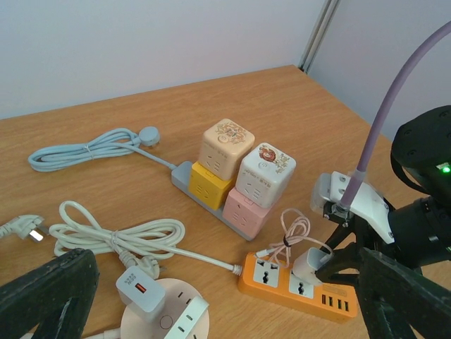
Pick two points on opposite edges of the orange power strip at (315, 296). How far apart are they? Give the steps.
Real span ≈ 15.8 cm
Edge pixels: (242, 271), (356, 310)
Span in pixels = √((356 - 242)² + (310 - 271)²) = 120 px
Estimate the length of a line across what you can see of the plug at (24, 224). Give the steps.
Real span ≈ 3.0 cm
Edge pixels: (24, 215), (24, 238)
Span in pixels = 238 - 215 = 23 px
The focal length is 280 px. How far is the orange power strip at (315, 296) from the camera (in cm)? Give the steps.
Distance from the camera = focal length × real span / span in pixels = 280 × 15.8 / 120 = 36.9 cm
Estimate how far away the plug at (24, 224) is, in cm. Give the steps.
Distance from the camera = focal length × real span / span in pixels = 280 × 3.0 / 23 = 36.5 cm
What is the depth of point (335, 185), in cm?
26.9
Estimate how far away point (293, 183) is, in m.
0.530
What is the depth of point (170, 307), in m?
0.326
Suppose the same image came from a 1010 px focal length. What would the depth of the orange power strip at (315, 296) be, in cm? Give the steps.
Distance from the camera = focal length × real span / span in pixels = 1010 × 15.8 / 120 = 133.0 cm
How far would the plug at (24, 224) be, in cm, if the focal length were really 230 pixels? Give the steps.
Distance from the camera = focal length × real span / span in pixels = 230 × 3.0 / 23 = 30.0 cm
